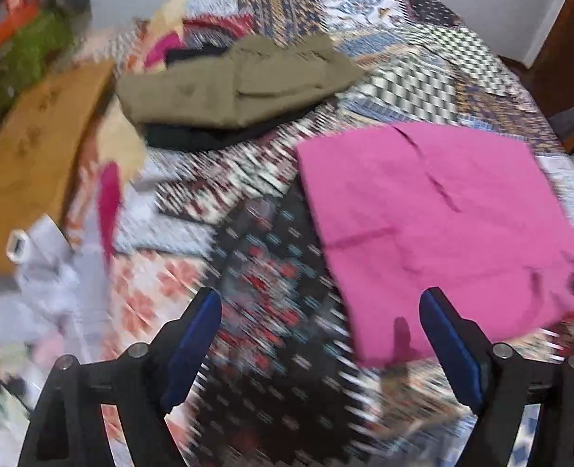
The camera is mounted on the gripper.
Say the depth of the pants at (437, 217). No need to be exact.
7 in
Estimate the true distance between the spot at pixel (254, 297) and the pants at (437, 217). No need to be exact.
6 in
Between the spot at pixel (188, 80) and the spot at pixel (114, 6), which is at greater depth?
the spot at pixel (114, 6)
Say the depth of the spot at pixel (219, 139). No need to be exact.
14 in
